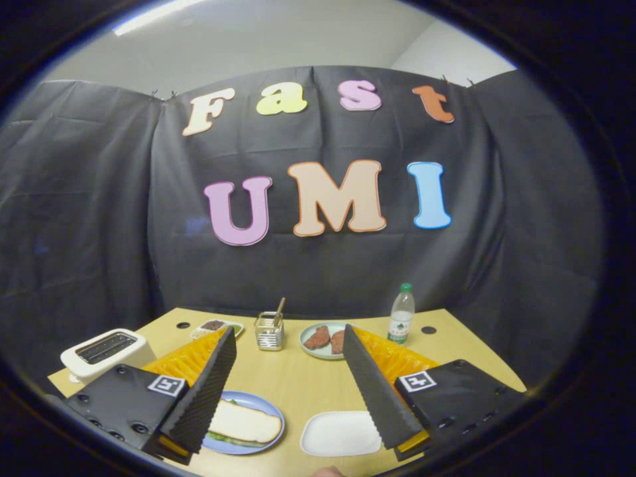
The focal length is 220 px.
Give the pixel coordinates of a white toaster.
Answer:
(106, 352)

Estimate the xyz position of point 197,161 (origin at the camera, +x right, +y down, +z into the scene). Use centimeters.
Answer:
(-55.6, -42.8, 85.7)

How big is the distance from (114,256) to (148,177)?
514 millimetres

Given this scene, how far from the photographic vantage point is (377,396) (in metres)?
0.070

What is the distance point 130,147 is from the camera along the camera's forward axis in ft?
2.316

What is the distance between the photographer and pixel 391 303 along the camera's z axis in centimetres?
84.9

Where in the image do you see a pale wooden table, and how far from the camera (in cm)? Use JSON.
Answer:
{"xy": [287, 384], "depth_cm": 39.1}

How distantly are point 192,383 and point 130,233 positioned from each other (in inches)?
41.78

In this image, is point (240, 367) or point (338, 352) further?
point (338, 352)

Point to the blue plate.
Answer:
(273, 411)

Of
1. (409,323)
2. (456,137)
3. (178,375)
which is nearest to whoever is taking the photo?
(178,375)

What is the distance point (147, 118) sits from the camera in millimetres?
776

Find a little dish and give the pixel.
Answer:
(218, 326)

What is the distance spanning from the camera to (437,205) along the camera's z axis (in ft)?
2.694

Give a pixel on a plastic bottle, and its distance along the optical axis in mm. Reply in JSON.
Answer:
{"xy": [401, 315], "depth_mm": 505}

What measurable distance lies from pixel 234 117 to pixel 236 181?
404mm

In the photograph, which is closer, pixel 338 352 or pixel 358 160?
pixel 338 352

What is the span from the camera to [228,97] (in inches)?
33.56

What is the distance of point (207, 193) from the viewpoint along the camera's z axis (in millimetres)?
846

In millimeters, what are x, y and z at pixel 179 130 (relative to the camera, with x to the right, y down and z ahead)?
(-724, -692, 860)

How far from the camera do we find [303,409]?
30.7 centimetres

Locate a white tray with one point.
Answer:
(340, 434)

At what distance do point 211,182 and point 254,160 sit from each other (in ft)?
0.733
